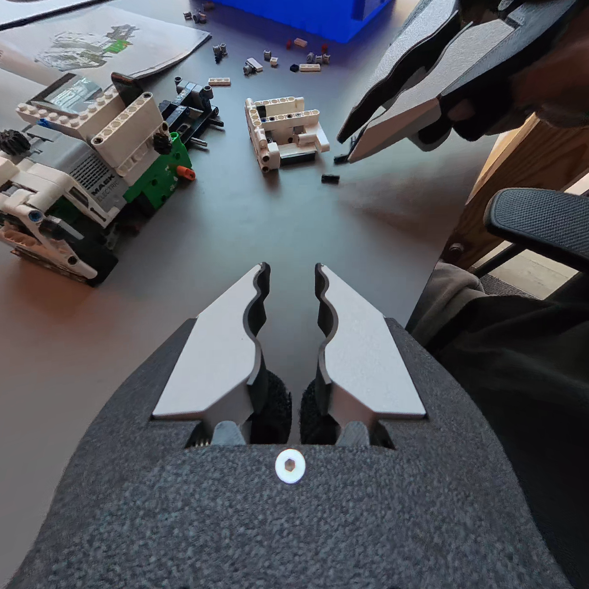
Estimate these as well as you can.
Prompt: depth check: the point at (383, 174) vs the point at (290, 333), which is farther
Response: the point at (383, 174)

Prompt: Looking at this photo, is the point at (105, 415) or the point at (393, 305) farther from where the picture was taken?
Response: the point at (393, 305)

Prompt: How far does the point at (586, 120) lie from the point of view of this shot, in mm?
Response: approximately 172 millimeters

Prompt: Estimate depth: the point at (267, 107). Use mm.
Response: approximately 228 millimeters

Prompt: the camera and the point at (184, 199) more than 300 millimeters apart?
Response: no

